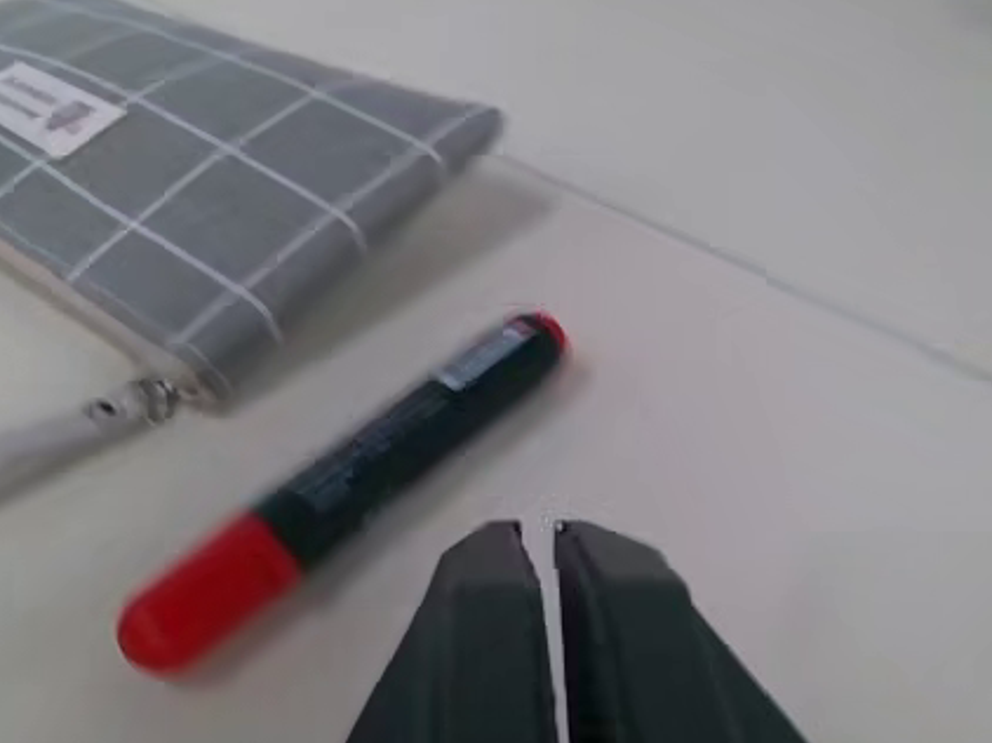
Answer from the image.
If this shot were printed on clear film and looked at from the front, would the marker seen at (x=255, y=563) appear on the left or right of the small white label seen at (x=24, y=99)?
right
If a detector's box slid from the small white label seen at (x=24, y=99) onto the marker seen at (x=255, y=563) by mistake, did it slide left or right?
right
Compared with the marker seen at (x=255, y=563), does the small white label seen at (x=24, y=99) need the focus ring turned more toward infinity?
yes
